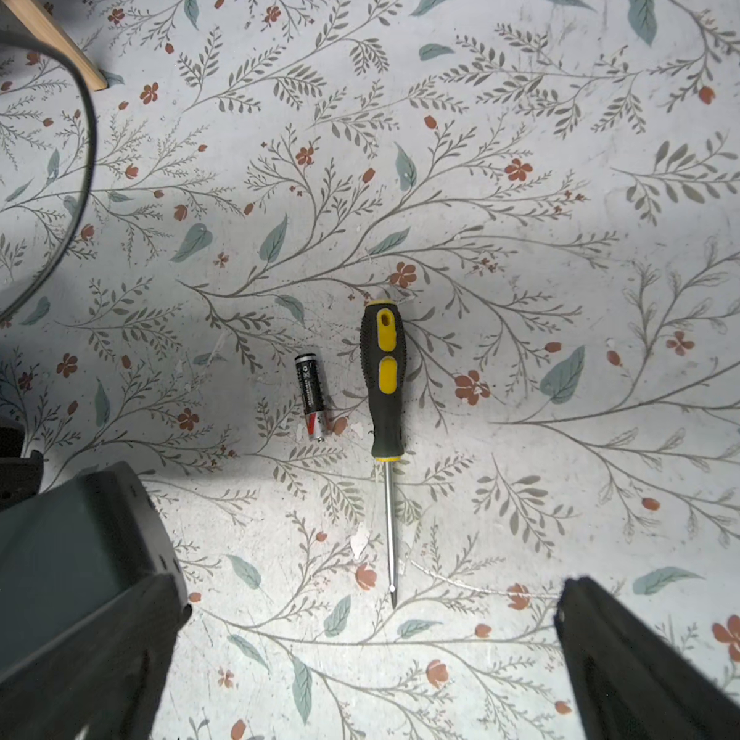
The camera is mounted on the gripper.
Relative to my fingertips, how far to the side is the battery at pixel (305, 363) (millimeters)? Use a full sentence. The left-right offset of the battery at pixel (305, 363) with respect to the end effector is 41 mm to the left.
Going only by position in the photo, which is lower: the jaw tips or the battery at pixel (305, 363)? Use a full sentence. In the photo, the jaw tips appear lower than the battery at pixel (305, 363).
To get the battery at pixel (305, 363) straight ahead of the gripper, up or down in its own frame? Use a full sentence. For pointing at the battery at pixel (305, 363), the required vertical shift in the end effector's frame is down.
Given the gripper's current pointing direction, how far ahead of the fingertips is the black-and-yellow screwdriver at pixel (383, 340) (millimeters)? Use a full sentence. Looking down the gripper's axis, the fingertips are behind the black-and-yellow screwdriver at pixel (383, 340) by 145 mm.
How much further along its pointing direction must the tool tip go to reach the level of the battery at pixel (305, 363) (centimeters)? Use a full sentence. The approach-axis offset between the TCP and the battery at pixel (305, 363) is 15.8 cm.
